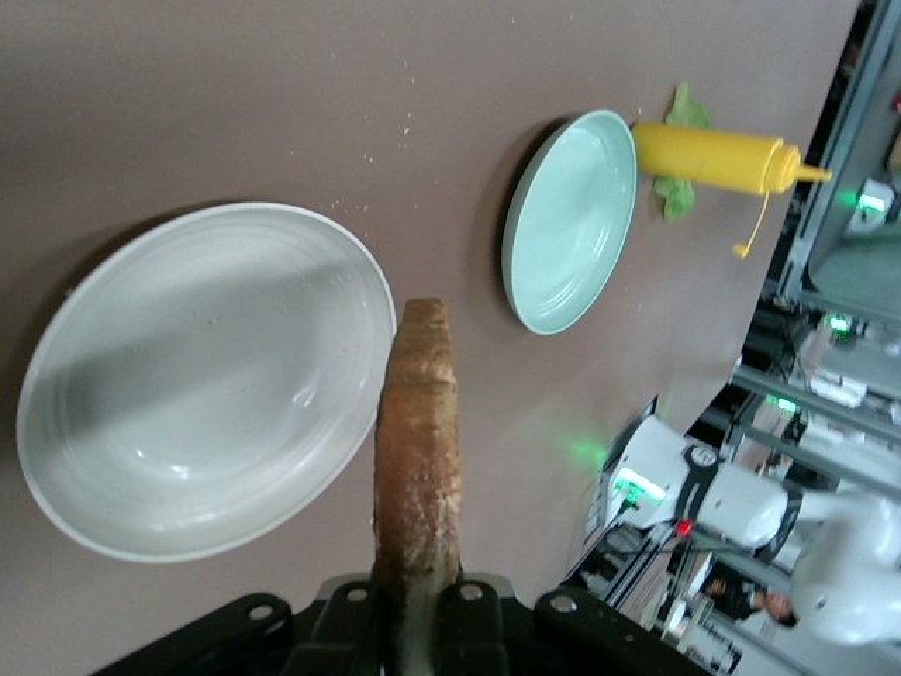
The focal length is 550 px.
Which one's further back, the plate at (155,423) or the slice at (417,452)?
The plate.
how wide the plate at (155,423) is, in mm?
196 mm.
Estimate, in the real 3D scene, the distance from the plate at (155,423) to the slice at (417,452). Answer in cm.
20.4 cm.
